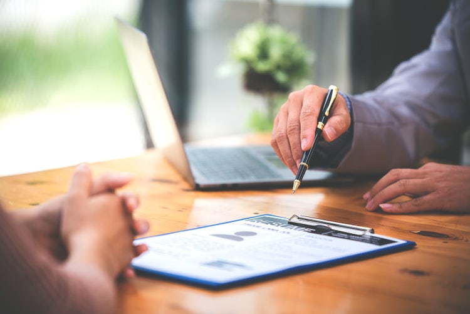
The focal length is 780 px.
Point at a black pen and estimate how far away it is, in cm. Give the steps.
Location: (318, 133)
Edge pixels: (293, 193), (334, 86)
Span in pixels = sqrt((334 - 293)^2 + (193 - 86)^2) = 115 px
True span ≈ 12.2 cm
Depth = focal length * true span / span in pixels = 780 * 12.2 / 115 = 82.7 cm
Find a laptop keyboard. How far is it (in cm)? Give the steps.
Location: (229, 165)
Edge pixels: (188, 157), (280, 175)
Span in pixels = sqrt((280 - 188)^2 + (175 - 157)^2) = 94 px
True span ≈ 12.0 cm
Depth = focal length * true span / span in pixels = 780 * 12.0 / 94 = 99.6 cm
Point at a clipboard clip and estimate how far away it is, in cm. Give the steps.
Location: (329, 225)
Edge pixels: (289, 218), (373, 232)
Span in pixels = sqrt((373 - 289)^2 + (232 - 218)^2) = 85 px
True span ≈ 7.9 cm
Depth = focal length * true span / span in pixels = 780 * 7.9 / 85 = 72.5 cm
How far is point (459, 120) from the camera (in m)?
1.095
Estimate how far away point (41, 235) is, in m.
0.570
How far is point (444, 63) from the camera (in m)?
1.134
